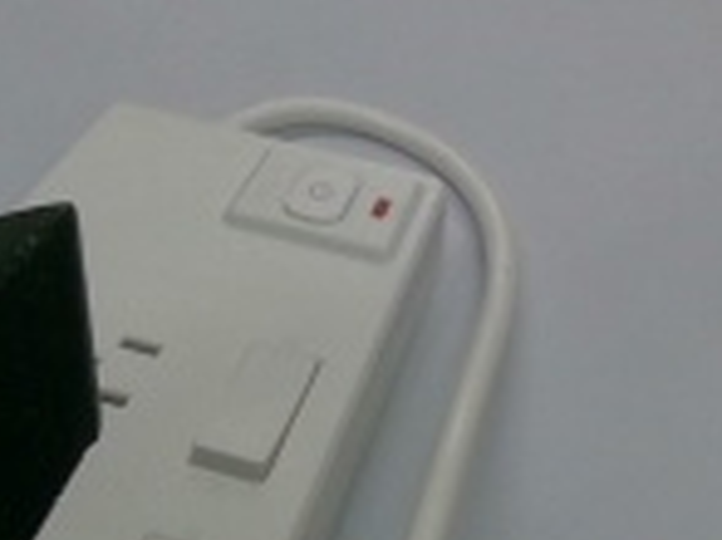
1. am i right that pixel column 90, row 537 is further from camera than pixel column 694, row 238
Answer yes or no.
no
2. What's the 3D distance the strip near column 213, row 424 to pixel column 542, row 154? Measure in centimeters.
14.1 cm
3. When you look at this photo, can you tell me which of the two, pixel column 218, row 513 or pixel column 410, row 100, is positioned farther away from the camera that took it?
pixel column 410, row 100
